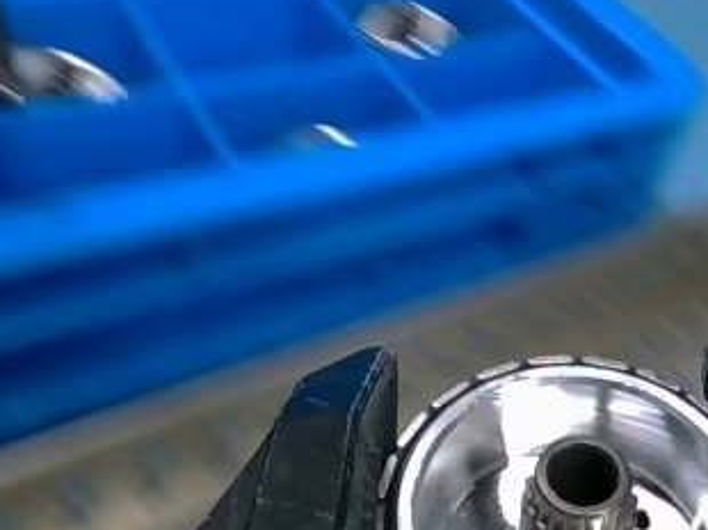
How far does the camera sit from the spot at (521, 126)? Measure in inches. Approximately 8.3 in.
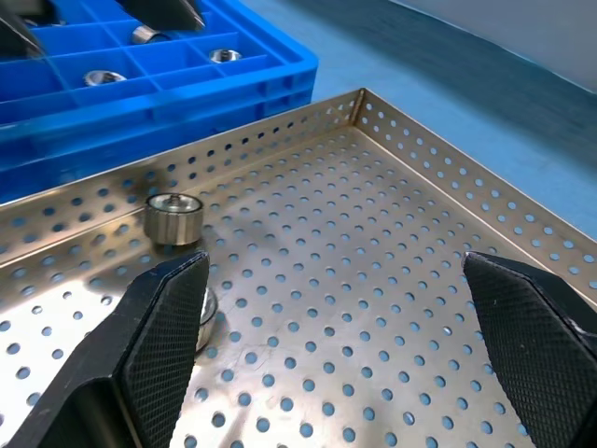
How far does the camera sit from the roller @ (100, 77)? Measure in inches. Approximately 11.6 in.
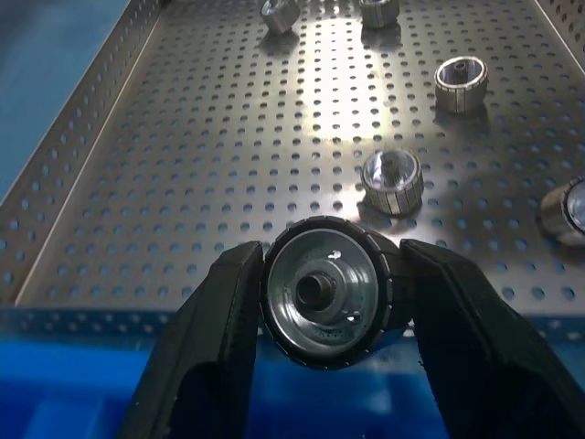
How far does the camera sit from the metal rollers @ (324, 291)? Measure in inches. Approximately 3.5 in.
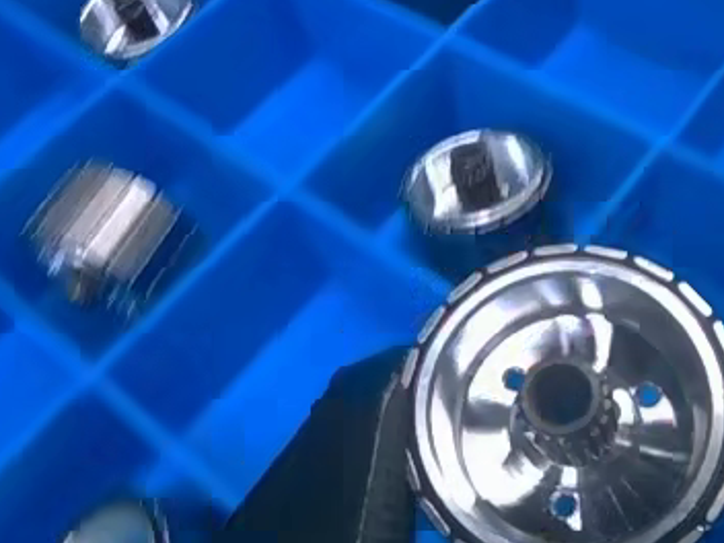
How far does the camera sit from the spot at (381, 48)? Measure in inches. Approximately 7.8 in.
